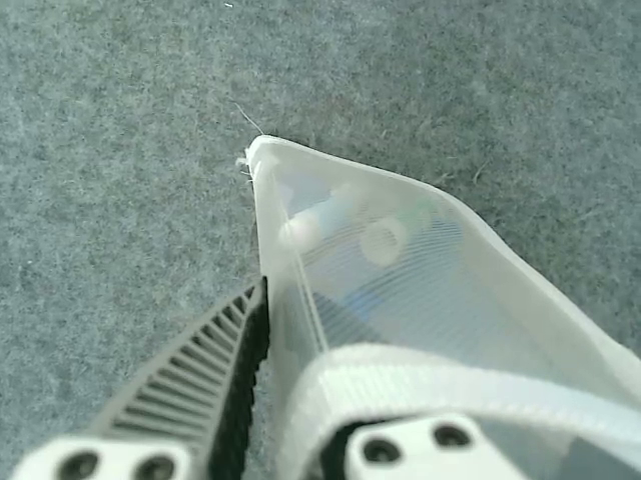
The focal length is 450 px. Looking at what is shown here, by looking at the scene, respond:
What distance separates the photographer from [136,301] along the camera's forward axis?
25.7 centimetres

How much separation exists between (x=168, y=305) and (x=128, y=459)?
0.198 m

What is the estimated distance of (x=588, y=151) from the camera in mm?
308

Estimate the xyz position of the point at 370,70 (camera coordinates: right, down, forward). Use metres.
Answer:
(0.031, -0.105, 0.278)

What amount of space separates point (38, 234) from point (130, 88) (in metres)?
0.095

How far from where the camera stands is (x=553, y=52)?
11.88 inches

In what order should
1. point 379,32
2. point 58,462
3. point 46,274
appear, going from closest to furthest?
point 58,462 → point 46,274 → point 379,32

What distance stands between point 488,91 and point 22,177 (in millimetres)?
280

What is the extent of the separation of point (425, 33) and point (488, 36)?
0.043 m

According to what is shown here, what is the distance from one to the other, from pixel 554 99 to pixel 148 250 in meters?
0.276

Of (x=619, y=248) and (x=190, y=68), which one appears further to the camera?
(x=619, y=248)

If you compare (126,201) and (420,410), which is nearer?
(420,410)

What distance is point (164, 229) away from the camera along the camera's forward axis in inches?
10.18

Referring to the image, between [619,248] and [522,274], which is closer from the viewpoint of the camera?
[522,274]

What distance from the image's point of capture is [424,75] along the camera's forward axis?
0.285 metres

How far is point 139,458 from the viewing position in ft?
0.233

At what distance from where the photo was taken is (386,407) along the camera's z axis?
0.084 m

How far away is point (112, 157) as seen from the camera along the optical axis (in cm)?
25.3

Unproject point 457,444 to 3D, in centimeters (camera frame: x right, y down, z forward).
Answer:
(2.3, 3.4, 7.6)

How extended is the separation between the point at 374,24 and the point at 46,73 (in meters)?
0.189

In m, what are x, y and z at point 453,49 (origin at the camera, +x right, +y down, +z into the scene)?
(0.085, -0.122, 0.288)

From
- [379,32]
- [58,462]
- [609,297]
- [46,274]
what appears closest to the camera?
[58,462]

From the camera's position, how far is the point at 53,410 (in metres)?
0.250
